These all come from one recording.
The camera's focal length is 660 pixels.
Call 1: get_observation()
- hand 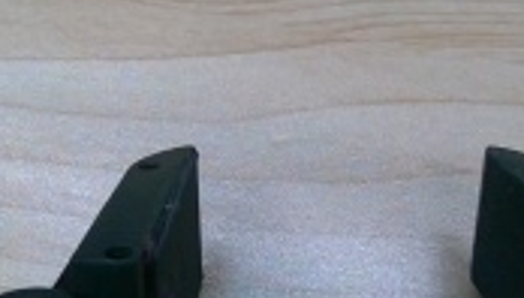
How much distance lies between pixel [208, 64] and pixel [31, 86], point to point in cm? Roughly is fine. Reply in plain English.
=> The distance is about 3 cm.
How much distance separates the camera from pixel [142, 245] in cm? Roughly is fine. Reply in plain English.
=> Maybe 7 cm.
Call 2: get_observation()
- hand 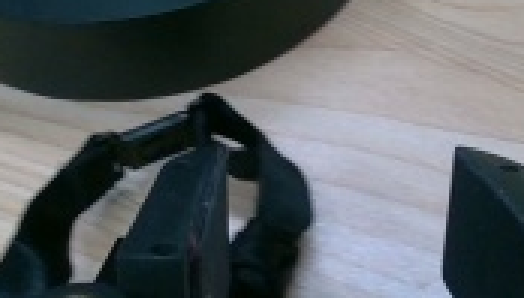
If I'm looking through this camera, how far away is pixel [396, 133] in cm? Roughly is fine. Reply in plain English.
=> It's about 16 cm away.
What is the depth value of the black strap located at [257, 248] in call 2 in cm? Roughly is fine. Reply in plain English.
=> Looks like 13 cm.
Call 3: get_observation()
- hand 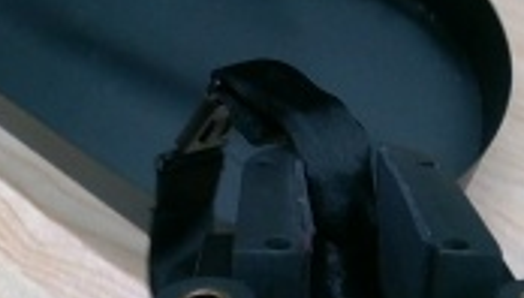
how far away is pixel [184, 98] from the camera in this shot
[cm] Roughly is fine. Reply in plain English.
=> Estimated at 24 cm.
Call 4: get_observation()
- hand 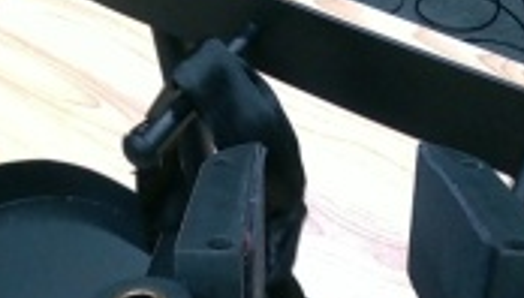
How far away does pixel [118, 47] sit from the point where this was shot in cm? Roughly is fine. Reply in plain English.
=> Approximately 44 cm.
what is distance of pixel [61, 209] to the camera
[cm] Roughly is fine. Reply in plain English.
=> I'd say 35 cm.
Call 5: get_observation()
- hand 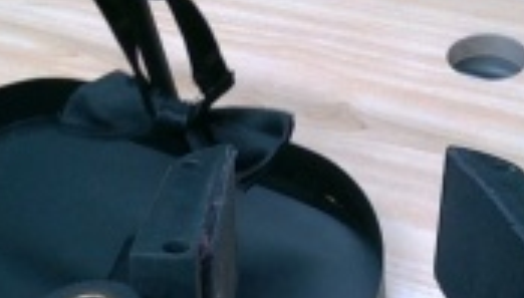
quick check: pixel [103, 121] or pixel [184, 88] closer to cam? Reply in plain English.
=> That's pixel [103, 121].
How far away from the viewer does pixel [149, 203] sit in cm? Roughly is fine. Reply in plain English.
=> 36 cm, roughly.
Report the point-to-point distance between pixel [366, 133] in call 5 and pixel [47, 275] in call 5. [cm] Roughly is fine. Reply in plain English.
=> Estimated: 19 cm.
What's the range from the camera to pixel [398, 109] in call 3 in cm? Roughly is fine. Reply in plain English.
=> The depth is 24 cm.
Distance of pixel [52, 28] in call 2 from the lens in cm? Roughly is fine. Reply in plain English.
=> I'd say 15 cm.
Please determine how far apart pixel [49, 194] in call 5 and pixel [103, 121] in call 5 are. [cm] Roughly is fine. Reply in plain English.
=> Estimated: 11 cm.
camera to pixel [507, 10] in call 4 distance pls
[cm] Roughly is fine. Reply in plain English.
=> Depth: 149 cm.
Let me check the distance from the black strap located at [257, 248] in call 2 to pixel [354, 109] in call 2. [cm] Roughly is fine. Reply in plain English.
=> Just about 5 cm.
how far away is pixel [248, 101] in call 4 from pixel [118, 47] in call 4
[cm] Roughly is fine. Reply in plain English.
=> Looks like 33 cm.
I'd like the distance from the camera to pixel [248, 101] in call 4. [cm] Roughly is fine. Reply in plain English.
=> I'd say 12 cm.
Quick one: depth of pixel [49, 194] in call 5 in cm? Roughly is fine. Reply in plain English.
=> Approximately 38 cm.
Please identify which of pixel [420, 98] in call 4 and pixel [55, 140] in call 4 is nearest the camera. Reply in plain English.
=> Pixel [420, 98] in call 4 is the nearer one.
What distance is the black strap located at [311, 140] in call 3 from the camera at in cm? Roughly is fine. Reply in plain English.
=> It's roughly 11 cm from the lens.
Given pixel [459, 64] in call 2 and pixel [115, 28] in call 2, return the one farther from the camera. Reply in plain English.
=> Pixel [459, 64] in call 2 lies farther out.
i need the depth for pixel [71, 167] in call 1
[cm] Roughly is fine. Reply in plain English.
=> 12 cm or so.
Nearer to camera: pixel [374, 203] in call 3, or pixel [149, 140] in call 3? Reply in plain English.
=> Pretty sure it's pixel [374, 203] in call 3.
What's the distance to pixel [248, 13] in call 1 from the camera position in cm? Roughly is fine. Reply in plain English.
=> I'd say 14 cm.
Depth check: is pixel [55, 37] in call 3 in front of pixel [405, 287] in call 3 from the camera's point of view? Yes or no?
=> no
